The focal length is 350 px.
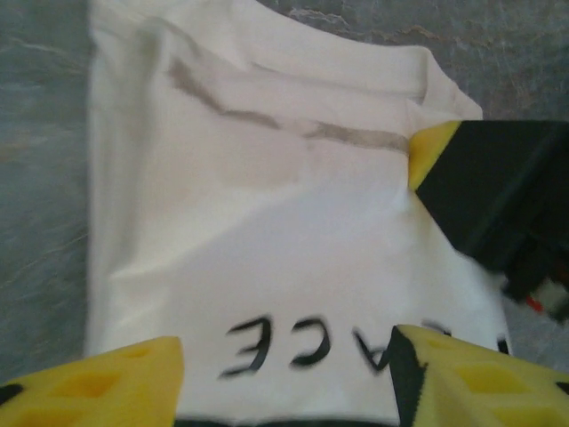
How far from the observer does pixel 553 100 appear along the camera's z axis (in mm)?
280

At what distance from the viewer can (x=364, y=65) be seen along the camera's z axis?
0.205 meters

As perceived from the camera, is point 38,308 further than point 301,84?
No

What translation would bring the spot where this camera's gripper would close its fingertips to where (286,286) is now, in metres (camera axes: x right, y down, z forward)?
(0.002, -0.001, 0.070)

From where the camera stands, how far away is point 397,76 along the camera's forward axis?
0.216m

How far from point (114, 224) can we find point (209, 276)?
0.051 metres

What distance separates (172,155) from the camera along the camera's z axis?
0.508ft

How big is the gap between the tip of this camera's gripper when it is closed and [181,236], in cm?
7.3

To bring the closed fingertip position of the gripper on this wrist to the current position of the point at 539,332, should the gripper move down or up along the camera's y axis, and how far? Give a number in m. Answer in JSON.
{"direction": "down", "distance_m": 0.068}

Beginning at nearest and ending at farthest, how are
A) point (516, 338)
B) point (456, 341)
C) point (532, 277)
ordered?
1. point (456, 341)
2. point (532, 277)
3. point (516, 338)

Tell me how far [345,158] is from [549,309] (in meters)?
0.104

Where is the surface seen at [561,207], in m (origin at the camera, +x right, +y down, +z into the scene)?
(0.103, -0.002, 0.127)

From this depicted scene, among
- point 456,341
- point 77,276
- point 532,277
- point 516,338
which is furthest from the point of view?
point 516,338

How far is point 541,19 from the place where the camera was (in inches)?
10.45

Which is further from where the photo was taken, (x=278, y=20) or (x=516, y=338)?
(x=516, y=338)

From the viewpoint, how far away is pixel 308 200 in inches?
6.66

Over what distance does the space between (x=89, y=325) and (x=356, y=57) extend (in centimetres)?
19.8

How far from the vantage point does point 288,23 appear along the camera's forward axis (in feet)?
0.604

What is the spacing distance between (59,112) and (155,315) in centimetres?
9.5

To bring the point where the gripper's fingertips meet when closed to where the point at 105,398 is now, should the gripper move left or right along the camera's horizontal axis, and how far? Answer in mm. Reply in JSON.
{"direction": "left", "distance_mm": 31}

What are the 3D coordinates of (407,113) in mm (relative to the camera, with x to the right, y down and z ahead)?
(78, -62, 213)

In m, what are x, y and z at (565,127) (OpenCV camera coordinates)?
(0.102, -0.031, 0.124)

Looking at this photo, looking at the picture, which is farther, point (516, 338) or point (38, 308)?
point (516, 338)

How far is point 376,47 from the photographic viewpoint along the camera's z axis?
207 mm

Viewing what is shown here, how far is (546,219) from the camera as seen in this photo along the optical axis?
0.131 metres

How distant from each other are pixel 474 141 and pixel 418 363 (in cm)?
10.8

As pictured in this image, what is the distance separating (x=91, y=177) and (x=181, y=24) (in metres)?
0.082
